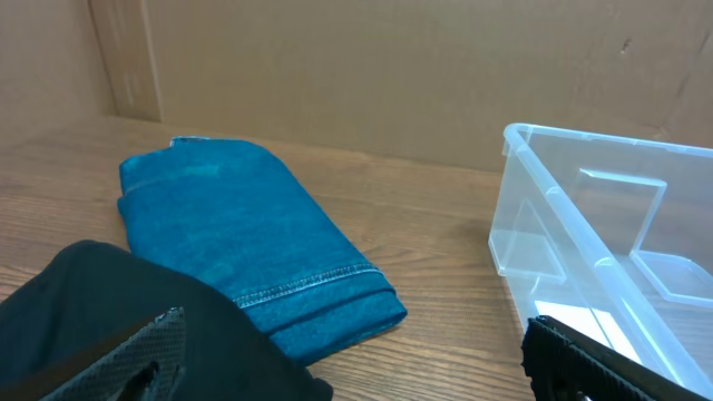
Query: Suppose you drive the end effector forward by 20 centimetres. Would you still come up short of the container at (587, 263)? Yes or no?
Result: No.
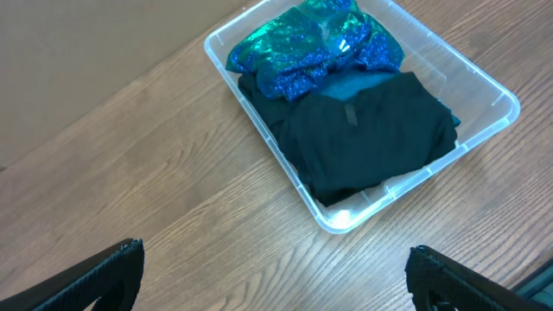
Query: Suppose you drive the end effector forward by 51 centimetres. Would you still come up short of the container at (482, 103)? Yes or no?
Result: No.
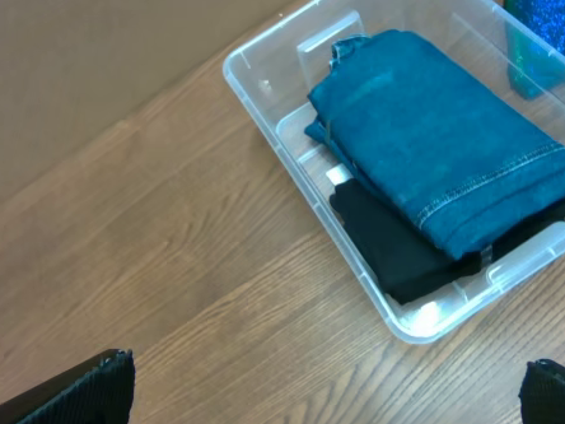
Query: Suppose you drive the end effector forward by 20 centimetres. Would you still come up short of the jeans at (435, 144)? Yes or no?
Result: Yes.
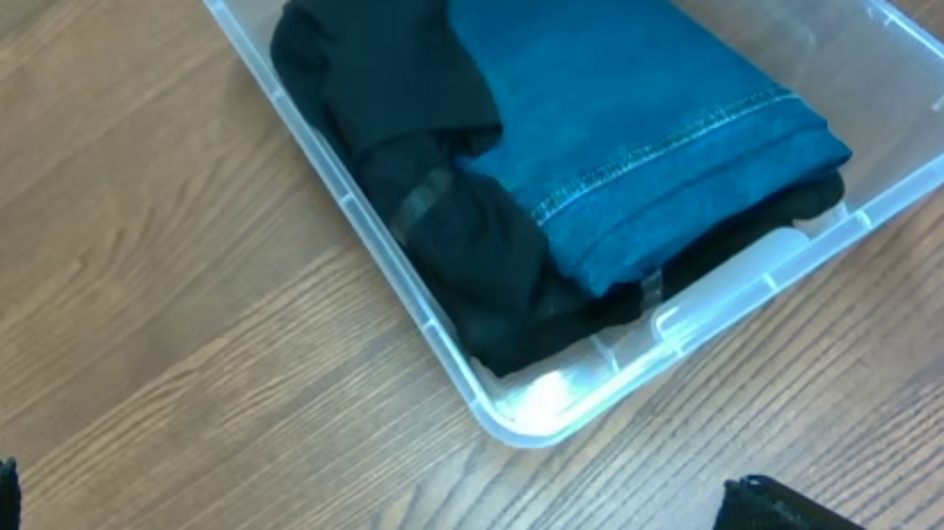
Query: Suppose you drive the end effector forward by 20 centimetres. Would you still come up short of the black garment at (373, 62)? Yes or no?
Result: Yes.
